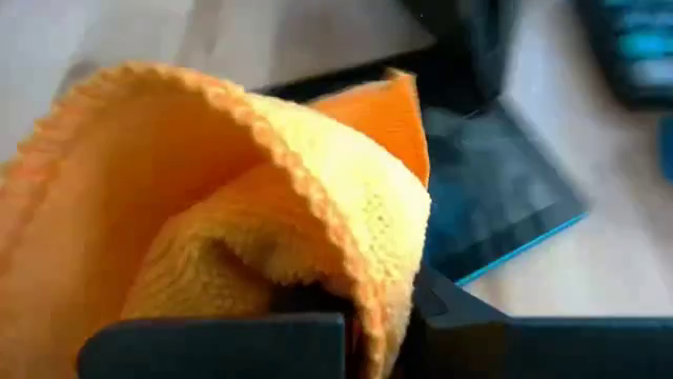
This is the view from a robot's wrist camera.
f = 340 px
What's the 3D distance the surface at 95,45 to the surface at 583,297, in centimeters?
24.9 cm
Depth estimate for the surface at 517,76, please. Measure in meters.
0.194 m
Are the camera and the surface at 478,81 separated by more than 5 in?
yes
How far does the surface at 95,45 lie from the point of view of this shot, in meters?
0.163 m
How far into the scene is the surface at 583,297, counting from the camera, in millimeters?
142 mm
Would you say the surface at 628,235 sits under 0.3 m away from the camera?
yes
